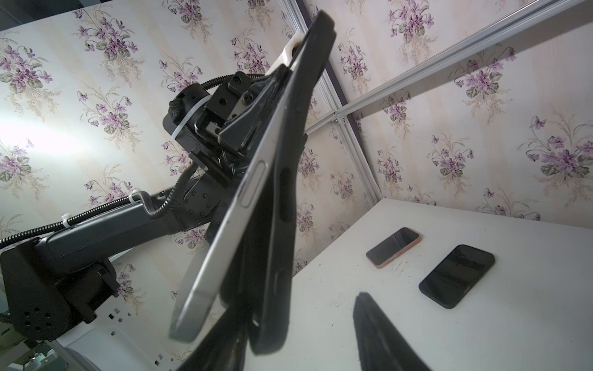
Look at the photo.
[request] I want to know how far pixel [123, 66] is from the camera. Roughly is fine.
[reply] In camera coordinates, pixel [123, 66] has a depth of 583 millimeters.
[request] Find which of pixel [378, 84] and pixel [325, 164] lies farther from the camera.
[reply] Between pixel [378, 84] and pixel [325, 164], the object deeper in the scene is pixel [325, 164].
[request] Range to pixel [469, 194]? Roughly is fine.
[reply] Pixel [469, 194] sits 582 millimeters from the camera.
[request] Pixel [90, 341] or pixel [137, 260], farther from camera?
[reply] As for pixel [90, 341] and pixel [137, 260], the farther away is pixel [137, 260].
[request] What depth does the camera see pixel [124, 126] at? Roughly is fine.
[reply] The distance between the camera and pixel [124, 126] comes out to 589 millimeters.
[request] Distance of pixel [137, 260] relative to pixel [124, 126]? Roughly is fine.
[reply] The Euclidean distance from pixel [124, 126] to pixel [137, 260] measures 366 millimeters.
